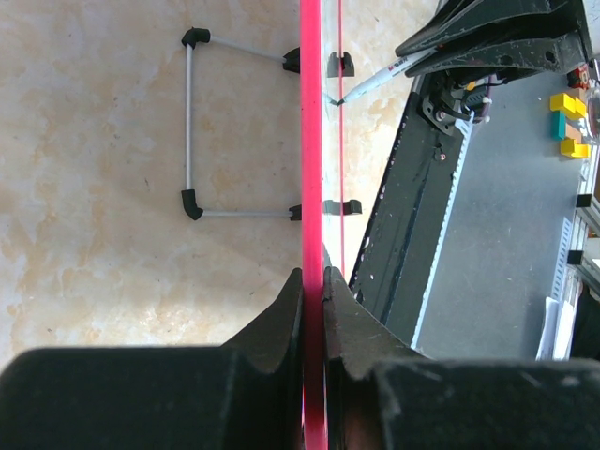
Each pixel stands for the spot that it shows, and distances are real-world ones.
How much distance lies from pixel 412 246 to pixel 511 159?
0.29 m

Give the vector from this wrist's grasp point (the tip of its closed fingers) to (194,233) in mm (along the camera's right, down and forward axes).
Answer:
(-92, -12, 188)

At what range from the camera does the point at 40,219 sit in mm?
276

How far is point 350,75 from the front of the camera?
1.381ft

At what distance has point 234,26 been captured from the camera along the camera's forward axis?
362 mm

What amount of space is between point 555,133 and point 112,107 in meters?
0.76

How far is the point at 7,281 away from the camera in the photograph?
264mm

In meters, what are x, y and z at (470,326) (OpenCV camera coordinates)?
(0.242, 0.145, 0.565)

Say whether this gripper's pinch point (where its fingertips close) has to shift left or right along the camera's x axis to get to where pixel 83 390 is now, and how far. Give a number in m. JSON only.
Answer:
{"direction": "left", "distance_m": 0.023}

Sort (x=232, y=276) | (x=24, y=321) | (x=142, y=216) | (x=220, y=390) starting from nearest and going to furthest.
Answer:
(x=220, y=390) → (x=24, y=321) → (x=142, y=216) → (x=232, y=276)

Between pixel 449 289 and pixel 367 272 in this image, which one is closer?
pixel 367 272

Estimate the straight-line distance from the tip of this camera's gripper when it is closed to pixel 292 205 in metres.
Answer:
0.25

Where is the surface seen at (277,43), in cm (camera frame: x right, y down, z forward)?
(-2.2, -17.4, 38.9)

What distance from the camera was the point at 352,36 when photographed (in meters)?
0.45

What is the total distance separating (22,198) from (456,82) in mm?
499

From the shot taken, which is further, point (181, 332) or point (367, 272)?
point (367, 272)

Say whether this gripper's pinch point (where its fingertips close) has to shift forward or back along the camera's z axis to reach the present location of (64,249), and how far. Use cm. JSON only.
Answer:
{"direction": "forward", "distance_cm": 13.4}

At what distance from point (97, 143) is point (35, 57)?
0.07m

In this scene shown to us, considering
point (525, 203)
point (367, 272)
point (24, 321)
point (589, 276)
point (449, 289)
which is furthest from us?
point (589, 276)

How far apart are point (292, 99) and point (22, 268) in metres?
0.26

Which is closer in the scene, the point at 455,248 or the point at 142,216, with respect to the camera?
the point at 142,216

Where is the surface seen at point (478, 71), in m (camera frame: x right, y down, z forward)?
(0.227, -0.195, 0.502)

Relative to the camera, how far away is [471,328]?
0.56 metres

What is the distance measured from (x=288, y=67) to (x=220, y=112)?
87mm

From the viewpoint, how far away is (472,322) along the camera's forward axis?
57.0 centimetres

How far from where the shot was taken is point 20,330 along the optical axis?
268mm

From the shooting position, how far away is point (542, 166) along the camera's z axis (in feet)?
2.35
